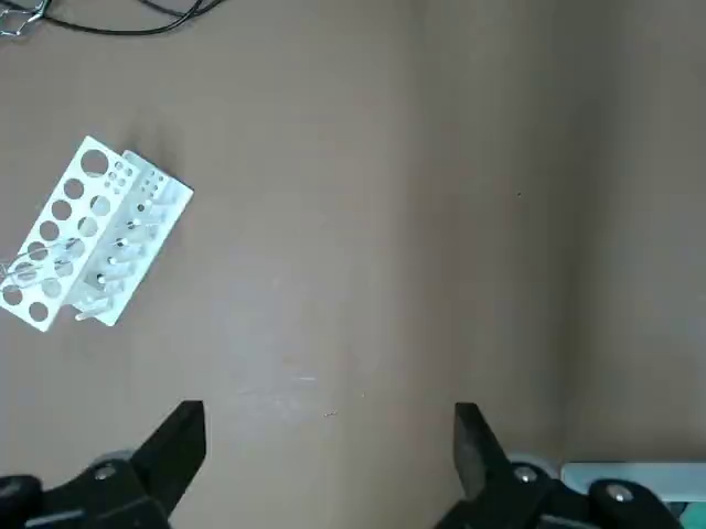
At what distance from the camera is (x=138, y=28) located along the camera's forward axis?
0.540 meters

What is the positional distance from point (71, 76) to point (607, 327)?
0.787m

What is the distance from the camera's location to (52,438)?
0.601 m

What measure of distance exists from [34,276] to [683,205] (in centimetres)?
81.0

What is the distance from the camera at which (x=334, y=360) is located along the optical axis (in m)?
0.589

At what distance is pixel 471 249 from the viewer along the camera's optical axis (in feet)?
1.878

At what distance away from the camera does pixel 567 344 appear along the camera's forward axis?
0.588m

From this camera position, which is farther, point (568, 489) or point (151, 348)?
point (151, 348)

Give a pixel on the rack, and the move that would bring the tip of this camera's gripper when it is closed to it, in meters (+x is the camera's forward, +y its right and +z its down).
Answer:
(94, 248), offset (0.323, -0.285, -0.076)

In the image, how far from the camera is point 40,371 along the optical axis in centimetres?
59.0

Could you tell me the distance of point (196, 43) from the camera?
1.780 feet

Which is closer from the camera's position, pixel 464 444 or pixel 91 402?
pixel 464 444

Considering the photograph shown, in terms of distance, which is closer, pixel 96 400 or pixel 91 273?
pixel 91 273

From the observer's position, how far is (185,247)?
57.1 centimetres

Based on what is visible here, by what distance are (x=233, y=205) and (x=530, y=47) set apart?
434mm

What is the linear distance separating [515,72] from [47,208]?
0.583m

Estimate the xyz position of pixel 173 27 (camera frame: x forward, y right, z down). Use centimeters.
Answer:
(53.9, -23.0, -31.0)

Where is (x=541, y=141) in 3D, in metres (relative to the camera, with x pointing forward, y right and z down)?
(0.556, 0.243, -0.169)
